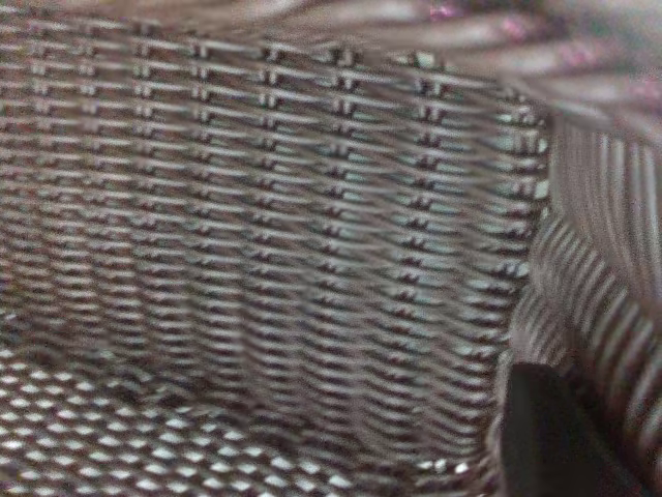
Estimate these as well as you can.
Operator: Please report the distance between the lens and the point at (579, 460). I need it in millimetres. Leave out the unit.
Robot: 91
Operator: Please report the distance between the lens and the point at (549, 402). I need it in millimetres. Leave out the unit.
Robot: 107
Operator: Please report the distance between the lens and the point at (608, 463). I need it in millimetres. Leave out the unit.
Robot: 90
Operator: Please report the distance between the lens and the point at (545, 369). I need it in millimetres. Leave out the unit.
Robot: 120
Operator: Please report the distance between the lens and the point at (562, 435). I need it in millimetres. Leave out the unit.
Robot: 97
